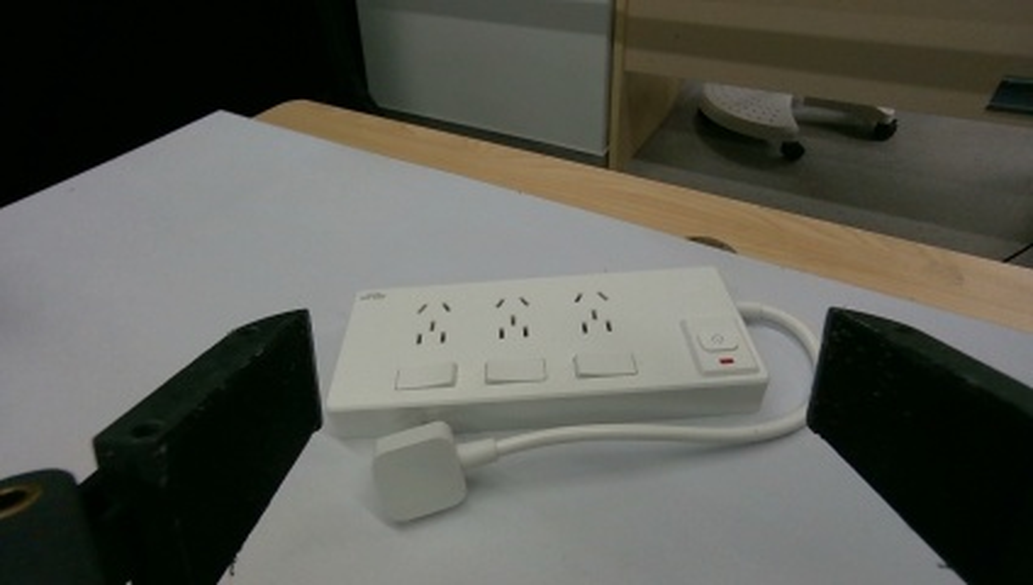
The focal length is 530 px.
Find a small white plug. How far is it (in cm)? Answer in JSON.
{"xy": [417, 466], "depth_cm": 22.2}
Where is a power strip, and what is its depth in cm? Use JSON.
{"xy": [598, 347], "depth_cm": 26.9}
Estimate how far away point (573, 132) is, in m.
1.572
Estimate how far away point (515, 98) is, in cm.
159.6
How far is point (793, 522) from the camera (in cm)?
22.1
